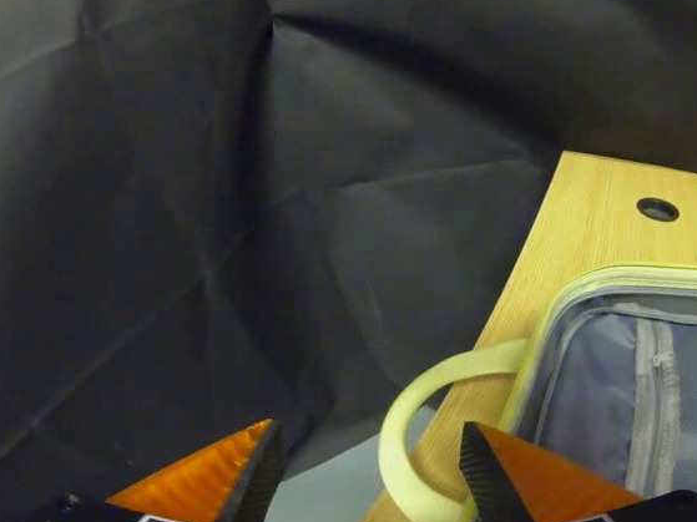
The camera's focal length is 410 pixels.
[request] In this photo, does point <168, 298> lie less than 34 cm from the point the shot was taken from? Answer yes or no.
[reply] No
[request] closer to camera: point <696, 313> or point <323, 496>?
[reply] Point <696, 313>
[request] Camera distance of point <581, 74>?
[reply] 42.6 cm
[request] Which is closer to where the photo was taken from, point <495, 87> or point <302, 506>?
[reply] Point <495, 87>
